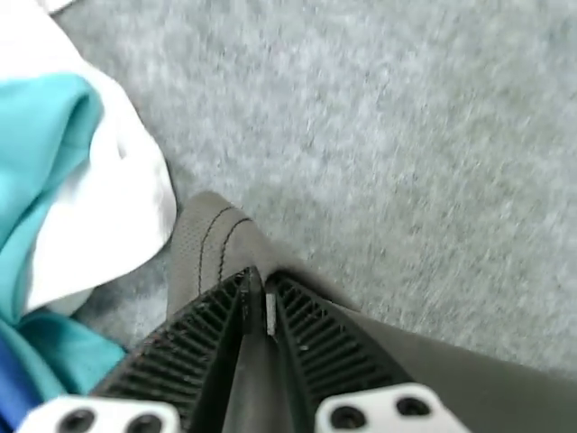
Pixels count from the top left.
depth of pixel x=43, y=23
Reply in plain English. Answer: About 14.3 cm from the camera.
Find the distance between pixel x=132, y=158 and the camera. Reply in plain English. Answer: Somewhere near 14.7 cm.
In terms of distance to the camera, which is greater: pixel x=80, y=277 or pixel x=353, y=354? Reply in plain English. Answer: Pixel x=80, y=277, by depth.
